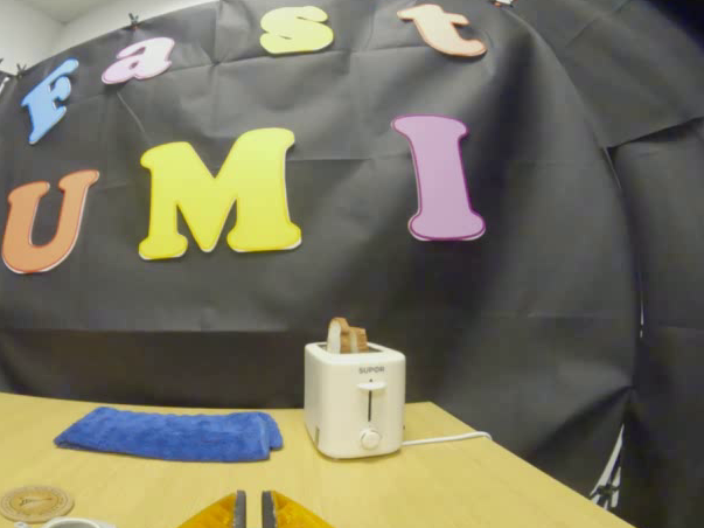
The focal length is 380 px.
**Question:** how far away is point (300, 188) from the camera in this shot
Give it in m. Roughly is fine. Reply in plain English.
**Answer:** Point (300, 188) is at a depth of 0.80 meters.

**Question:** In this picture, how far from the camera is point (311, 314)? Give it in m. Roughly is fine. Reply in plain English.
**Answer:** The camera sees point (311, 314) at a depth of 0.76 meters.

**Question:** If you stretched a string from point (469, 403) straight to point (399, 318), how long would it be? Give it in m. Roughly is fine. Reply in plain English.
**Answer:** The actual distance between point (469, 403) and point (399, 318) is close to 0.25 meters.

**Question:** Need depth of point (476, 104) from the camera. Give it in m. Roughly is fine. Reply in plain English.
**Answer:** As far as I can tell, point (476, 104) is 0.81 meters from the camera.

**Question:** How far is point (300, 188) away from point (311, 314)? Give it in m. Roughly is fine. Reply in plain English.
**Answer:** Point (300, 188) and point (311, 314) are 0.30 meters apart.

